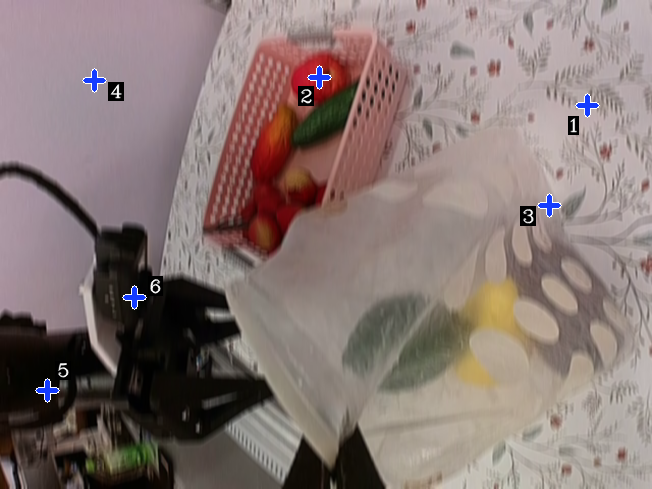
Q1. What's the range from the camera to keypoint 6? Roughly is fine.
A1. roughly 0.16 m

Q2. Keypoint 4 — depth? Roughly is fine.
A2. roughly 0.55 m

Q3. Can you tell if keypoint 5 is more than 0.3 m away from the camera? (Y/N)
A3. N

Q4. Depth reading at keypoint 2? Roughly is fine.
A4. roughly 0.38 m

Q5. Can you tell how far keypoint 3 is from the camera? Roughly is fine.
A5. roughly 0.26 m

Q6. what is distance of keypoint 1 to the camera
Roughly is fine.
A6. roughly 0.24 m

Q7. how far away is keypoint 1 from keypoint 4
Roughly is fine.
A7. roughly 0.81 m

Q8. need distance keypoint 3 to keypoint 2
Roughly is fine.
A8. roughly 0.29 m

